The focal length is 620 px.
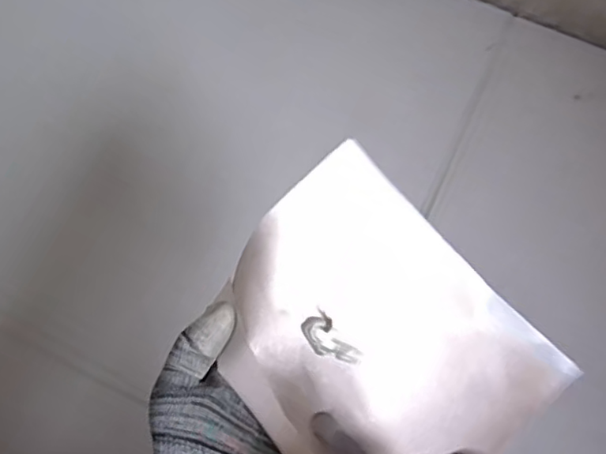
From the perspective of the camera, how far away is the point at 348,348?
0.330m

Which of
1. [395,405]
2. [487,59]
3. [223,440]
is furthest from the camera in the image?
[487,59]

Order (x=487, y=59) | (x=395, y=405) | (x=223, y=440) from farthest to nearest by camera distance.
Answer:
(x=487, y=59) > (x=395, y=405) > (x=223, y=440)

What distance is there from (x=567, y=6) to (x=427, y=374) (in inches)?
20.96

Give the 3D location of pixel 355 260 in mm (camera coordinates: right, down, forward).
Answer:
(29, 18, 341)

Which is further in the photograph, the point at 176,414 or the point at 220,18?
the point at 220,18

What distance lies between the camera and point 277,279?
0.327 metres

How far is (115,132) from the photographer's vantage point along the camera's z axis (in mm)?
739

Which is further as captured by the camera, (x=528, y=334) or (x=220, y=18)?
(x=220, y=18)

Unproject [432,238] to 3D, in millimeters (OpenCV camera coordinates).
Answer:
(73, 6, 347)

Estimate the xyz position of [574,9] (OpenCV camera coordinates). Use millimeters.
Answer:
(300, -241, 685)

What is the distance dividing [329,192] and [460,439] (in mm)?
148

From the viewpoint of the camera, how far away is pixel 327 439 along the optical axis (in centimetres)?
31.6

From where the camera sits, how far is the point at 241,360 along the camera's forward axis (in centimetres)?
32.9

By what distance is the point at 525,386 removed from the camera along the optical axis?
32.9cm

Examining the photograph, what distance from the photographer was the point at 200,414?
30.5 cm

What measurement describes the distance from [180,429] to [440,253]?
0.547 feet

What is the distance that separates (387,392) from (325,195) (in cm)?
11.2

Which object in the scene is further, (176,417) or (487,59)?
(487,59)

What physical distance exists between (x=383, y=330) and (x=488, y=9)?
53.4 centimetres

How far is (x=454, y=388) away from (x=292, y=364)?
3.48 inches

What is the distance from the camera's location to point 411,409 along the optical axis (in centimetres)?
33.1

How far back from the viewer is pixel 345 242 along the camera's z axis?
1.117 ft
